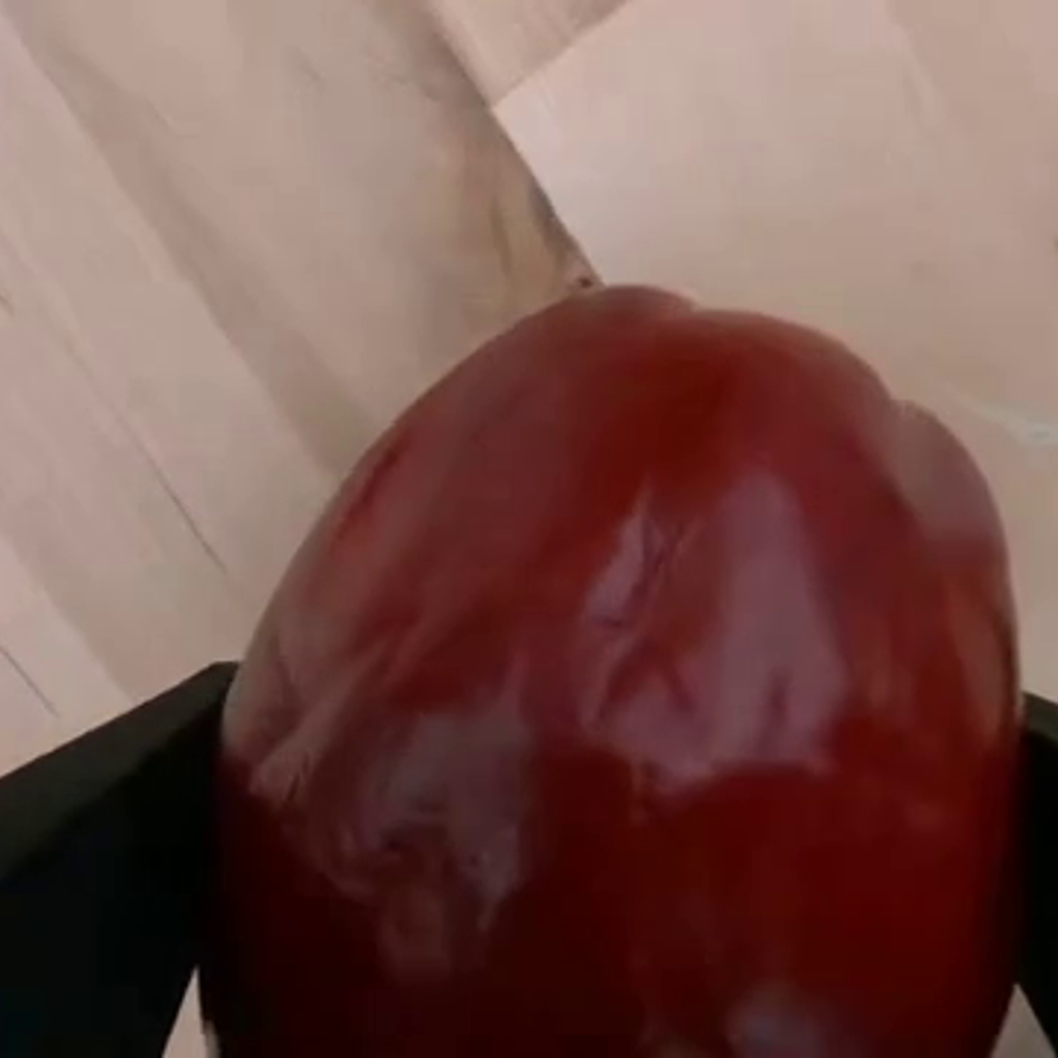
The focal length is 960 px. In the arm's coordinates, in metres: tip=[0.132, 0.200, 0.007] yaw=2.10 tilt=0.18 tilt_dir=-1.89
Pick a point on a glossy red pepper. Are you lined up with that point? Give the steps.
Glossy red pepper: pixel (636, 677)
Going straight down, the gripper lands at: (599, 698)
Error right in the image ≈ 0.003 m
Error up in the image ≈ 0.018 m
Image right, in the arm's axes = (cos(yaw), sin(yaw)) = (cos(2.10), sin(2.10)) = (-0.505, 0.863)
Image up, in the arm's axes = (-sin(yaw), cos(yaw)) = (-0.863, -0.505)
Move = error right × image right + error up × image up = 0.003 × (-0.505, 0.863) + 0.018 × (-0.863, -0.505) = (-0.017, -0.007) m
New position = tip + move = (0.132, 0.200) + (-0.017, -0.007) = (0.115, 0.193) m
Distance to move = √((-0.017)² + (-0.007)²) = 0.018 m
Lined up (within 0.02 m)? 0.018 < 0.02, so yes
